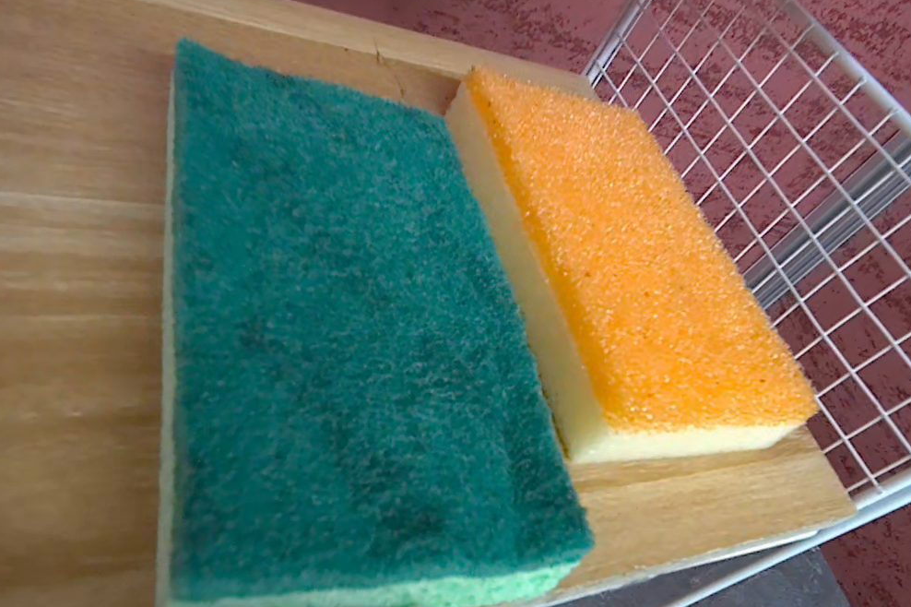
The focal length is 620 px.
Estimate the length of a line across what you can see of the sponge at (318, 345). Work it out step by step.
True size: about 6.9 cm
Edge pixels: (164, 342), (529, 351)
Apparent size = sqrt((529 - 164)^2 + (351 - 342)^2) = 365 px
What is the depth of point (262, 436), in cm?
9.7
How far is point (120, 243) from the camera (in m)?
0.132
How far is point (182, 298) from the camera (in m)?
0.104
